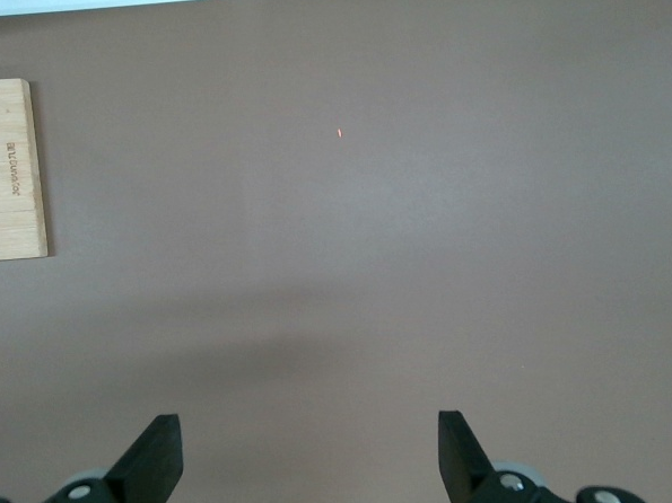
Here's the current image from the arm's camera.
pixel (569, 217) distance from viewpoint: 597 millimetres.
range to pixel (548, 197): 597 millimetres.
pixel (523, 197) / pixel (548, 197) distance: 35 millimetres.
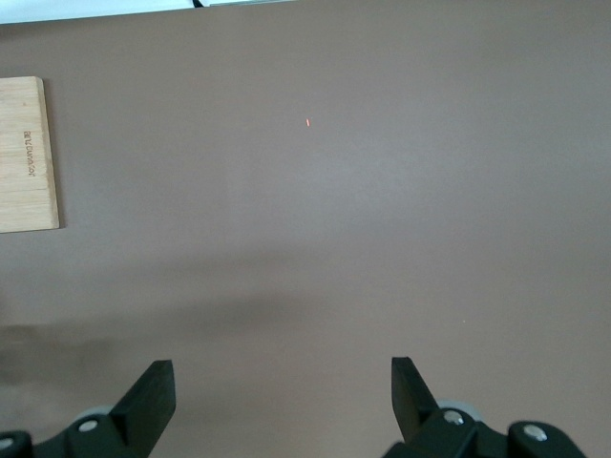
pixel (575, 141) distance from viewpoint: 588 millimetres.
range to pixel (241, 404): 611 millimetres.
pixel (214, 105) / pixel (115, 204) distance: 226 millimetres.
